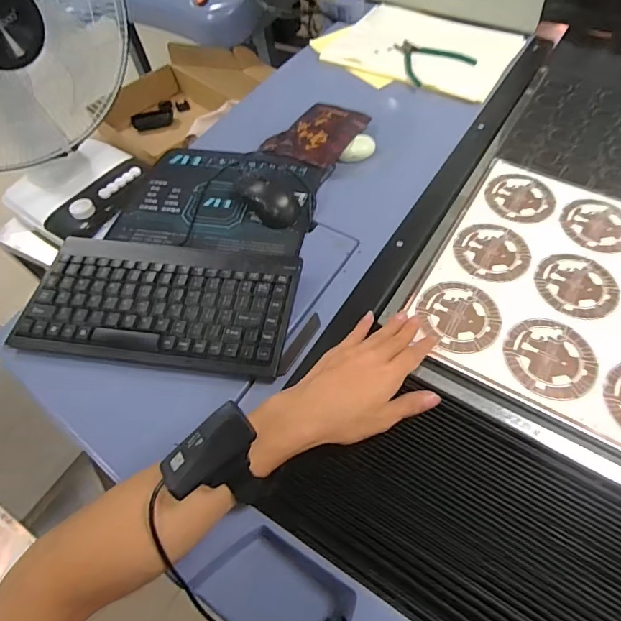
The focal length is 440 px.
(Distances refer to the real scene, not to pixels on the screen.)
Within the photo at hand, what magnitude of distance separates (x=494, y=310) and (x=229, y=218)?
13.95 inches

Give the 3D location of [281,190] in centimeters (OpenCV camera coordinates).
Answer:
(-3.7, -16.0, 56.9)

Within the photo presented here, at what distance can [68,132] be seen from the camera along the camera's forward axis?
89.8 centimetres

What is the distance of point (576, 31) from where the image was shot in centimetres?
115.7

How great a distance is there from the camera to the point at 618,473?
37.5 cm

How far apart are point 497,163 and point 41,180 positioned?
0.953 m

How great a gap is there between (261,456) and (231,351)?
129mm

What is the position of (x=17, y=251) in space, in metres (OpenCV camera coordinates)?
(-0.642, -0.136, 0.999)

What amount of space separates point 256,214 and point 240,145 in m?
0.177

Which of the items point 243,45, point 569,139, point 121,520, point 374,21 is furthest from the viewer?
point 243,45

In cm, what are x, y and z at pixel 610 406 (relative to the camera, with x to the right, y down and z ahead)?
(28.7, 9.0, 40.3)

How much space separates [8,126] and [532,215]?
0.911 meters

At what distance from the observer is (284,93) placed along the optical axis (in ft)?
2.417

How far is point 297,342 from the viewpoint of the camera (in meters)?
0.471

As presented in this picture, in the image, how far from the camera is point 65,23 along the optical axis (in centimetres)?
76.8

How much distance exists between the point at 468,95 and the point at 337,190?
29.7 cm

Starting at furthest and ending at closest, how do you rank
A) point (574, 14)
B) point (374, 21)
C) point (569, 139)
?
point (574, 14) → point (374, 21) → point (569, 139)

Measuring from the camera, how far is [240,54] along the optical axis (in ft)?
4.522

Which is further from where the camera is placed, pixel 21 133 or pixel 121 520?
pixel 21 133

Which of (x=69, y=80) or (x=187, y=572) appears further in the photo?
(x=69, y=80)

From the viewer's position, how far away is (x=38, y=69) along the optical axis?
78.0 centimetres

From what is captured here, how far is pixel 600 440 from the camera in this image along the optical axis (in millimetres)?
390

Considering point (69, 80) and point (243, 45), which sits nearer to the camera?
point (69, 80)
